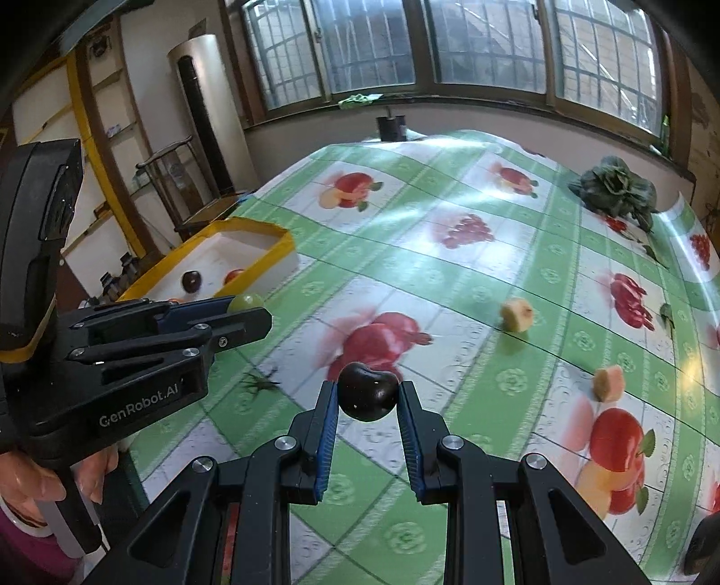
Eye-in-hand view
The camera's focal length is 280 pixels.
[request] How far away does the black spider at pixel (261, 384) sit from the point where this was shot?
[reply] 8.2 inches
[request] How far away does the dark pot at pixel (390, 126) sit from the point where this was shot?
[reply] 18.1 inches
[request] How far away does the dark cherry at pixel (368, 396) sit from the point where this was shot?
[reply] 4.3 inches
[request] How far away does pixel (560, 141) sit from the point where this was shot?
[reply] 30.6 inches
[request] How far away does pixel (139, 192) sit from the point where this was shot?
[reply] 52.8 inches
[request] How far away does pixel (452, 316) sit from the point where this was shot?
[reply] 8.8 inches
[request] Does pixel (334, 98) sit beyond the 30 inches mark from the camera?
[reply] Yes
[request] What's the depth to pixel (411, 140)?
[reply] 17.1 inches
